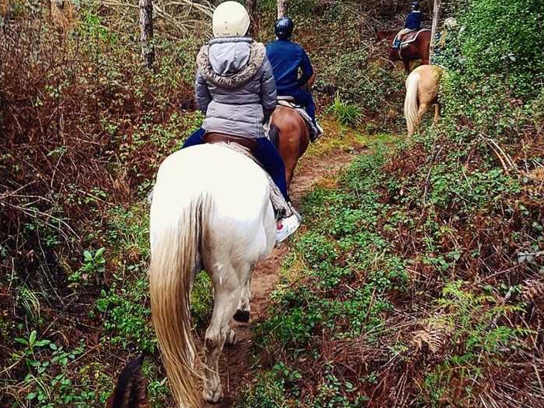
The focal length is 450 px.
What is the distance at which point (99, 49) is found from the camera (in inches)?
316

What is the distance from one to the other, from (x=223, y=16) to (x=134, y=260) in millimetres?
2494

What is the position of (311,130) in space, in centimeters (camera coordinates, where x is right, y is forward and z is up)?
(56, 645, 106)

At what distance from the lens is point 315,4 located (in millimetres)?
15477

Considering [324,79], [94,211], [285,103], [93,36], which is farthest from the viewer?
[324,79]

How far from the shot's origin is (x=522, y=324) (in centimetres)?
327

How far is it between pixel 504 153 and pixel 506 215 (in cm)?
95

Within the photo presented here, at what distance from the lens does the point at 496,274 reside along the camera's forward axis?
11.8 feet

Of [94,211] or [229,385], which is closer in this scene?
[229,385]

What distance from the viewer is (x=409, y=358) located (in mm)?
3222

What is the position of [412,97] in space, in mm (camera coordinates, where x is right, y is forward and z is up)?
(2809, 8912, 2129)

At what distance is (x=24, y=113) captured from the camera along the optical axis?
16.6 ft

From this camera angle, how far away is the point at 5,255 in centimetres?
393

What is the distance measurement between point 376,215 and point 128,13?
27.4 ft

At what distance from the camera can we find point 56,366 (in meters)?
3.54

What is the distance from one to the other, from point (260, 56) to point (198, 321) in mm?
2523

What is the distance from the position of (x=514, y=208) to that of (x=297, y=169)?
185 inches

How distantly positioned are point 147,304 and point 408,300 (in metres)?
2.38

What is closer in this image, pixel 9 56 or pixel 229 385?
pixel 229 385

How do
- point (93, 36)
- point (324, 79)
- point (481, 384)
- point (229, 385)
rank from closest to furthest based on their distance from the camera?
point (481, 384), point (229, 385), point (93, 36), point (324, 79)

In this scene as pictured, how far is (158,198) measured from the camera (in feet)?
10.1

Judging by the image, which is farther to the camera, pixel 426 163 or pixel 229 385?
pixel 426 163

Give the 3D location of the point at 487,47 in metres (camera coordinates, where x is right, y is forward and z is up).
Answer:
(3.33, 6.84, 2.42)
